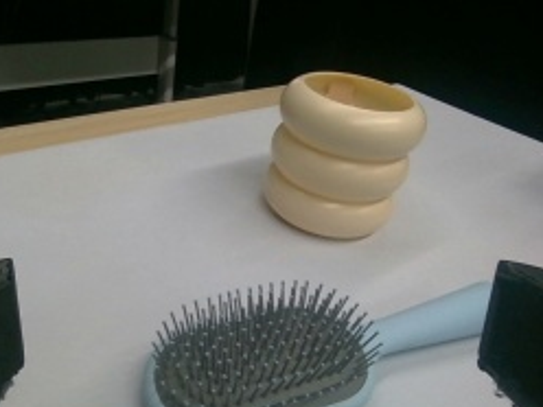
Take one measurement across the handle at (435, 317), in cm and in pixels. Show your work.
True size ≈ 2.4 cm
Edge pixels: (430, 300), (443, 340)
Size in pixels = √((443 - 430)² + (340 - 300)²) = 42 px
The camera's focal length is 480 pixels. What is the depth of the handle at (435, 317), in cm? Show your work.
Distance = focal length × true size / size in pixels = 480 × 2.4 / 42 = 27.4 cm
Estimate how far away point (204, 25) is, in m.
2.257
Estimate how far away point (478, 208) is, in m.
0.432
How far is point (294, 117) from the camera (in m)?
0.324
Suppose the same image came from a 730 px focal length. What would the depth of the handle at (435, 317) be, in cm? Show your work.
Distance = focal length × true size / size in pixels = 730 × 2.4 / 42 = 41.7 cm
